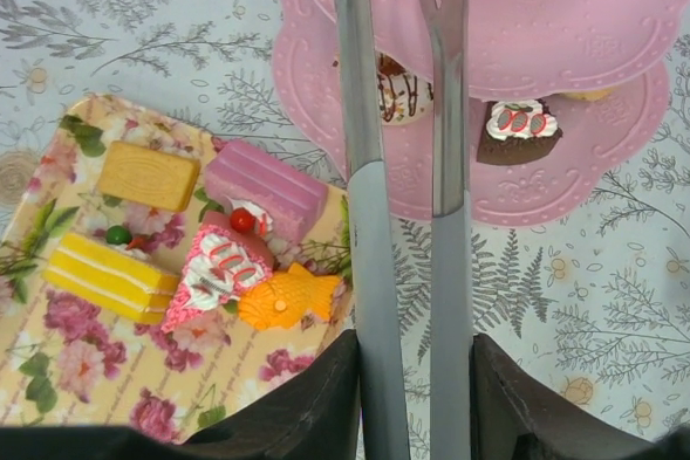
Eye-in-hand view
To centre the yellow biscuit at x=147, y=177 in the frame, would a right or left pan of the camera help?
left
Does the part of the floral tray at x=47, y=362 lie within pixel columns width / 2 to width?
no
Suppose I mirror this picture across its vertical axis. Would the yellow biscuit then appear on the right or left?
right
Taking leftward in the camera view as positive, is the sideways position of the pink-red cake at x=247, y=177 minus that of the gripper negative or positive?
positive
